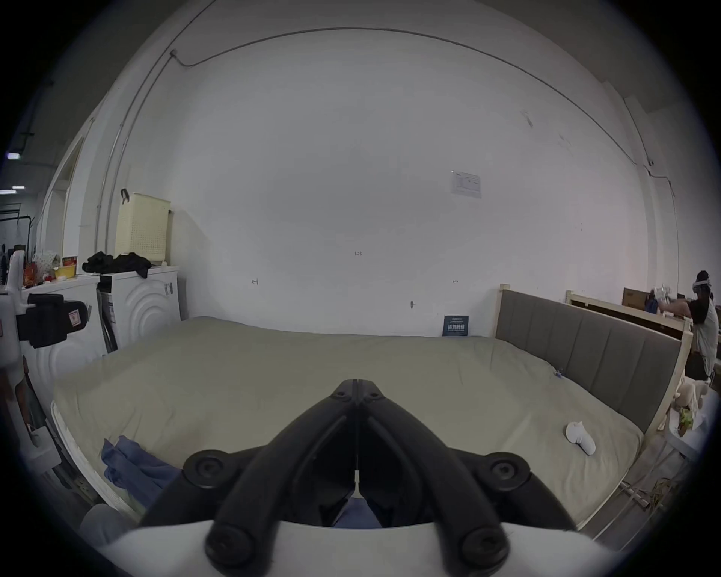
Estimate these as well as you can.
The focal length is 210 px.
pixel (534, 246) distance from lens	120.1 cm
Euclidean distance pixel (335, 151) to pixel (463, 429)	147.3 cm
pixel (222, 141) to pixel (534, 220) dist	236.0 cm
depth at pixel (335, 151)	114.3 cm
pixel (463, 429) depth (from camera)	44.8 cm
